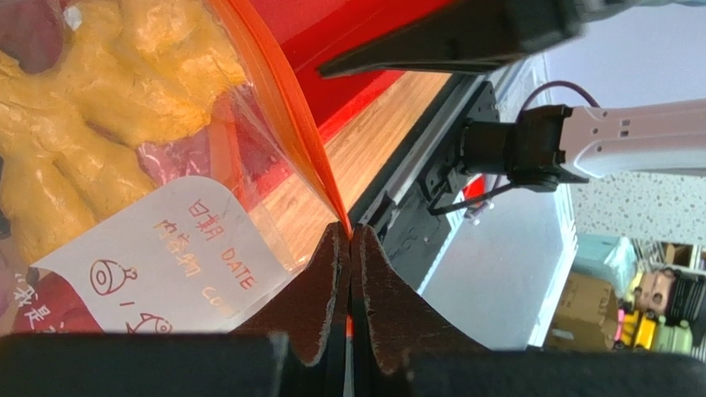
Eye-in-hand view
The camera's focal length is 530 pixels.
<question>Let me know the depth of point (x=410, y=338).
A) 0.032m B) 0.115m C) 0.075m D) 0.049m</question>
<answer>C</answer>
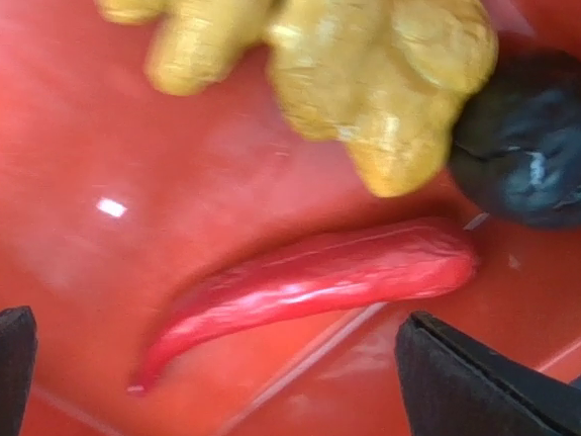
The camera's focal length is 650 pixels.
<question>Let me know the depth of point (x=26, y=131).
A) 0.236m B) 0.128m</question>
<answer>A</answer>
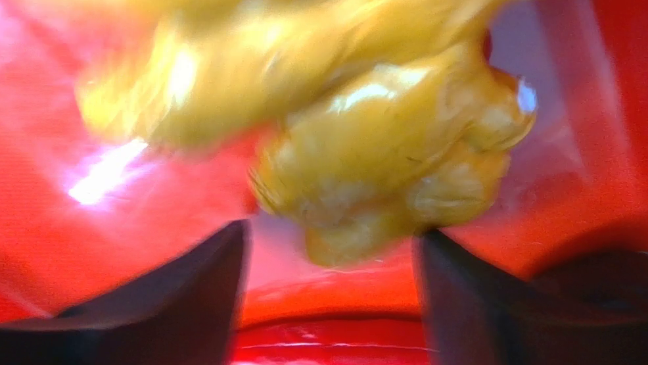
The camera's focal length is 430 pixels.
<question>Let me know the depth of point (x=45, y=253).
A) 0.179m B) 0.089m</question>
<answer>A</answer>
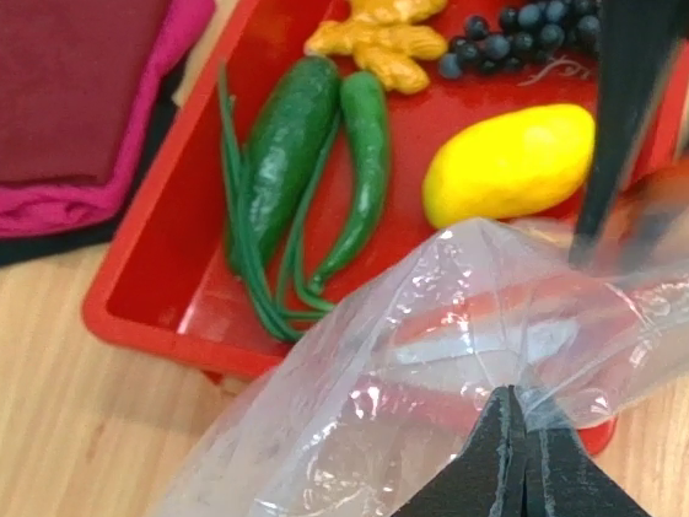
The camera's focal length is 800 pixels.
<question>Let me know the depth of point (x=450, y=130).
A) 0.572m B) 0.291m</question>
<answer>A</answer>
